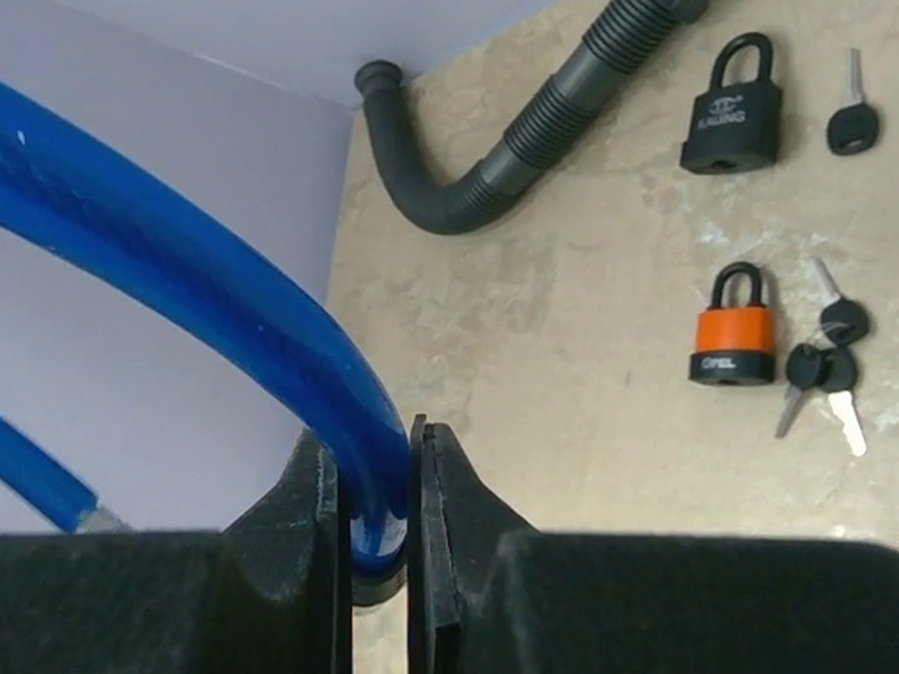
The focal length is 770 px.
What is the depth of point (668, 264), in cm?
50.9
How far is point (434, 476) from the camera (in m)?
0.104
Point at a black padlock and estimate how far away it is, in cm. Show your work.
Location: (731, 144)
Endpoints: (697, 101), (781, 107)
Span in pixels = sqrt((781 - 697)**2 + (107 - 101)**2) = 84 px
Actual span ~ 4.9 cm
Distance = focal length * actual span / span in pixels = 770 * 4.9 / 84 = 44.9 cm
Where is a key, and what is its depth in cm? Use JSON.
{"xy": [857, 119], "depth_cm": 41.4}
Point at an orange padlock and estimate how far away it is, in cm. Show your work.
Location: (731, 361)
Endpoints: (698, 323), (772, 323)
Span in pixels = 772 - 698 = 74 px
Actual span ~ 4.0 cm
Distance = focal length * actual span / span in pixels = 770 * 4.0 / 74 = 41.6 cm
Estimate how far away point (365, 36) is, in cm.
81.2
